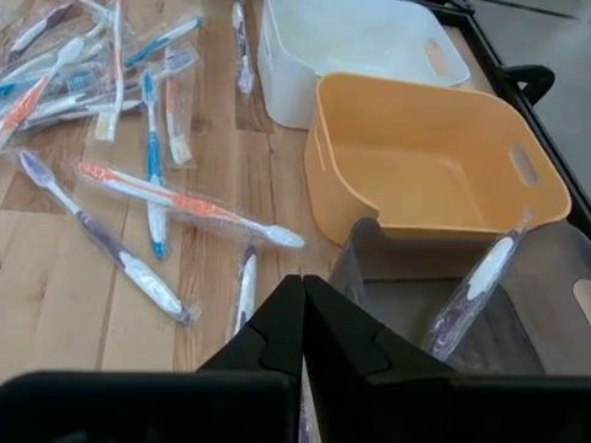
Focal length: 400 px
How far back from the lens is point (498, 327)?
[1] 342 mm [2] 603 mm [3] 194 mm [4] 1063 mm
[1]
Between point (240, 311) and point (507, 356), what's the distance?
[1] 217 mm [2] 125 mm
[1]
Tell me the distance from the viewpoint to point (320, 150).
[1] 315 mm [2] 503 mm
[1]
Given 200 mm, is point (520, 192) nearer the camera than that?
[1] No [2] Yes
[1]
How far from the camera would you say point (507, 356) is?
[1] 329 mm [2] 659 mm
[1]
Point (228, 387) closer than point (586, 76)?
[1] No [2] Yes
[2]
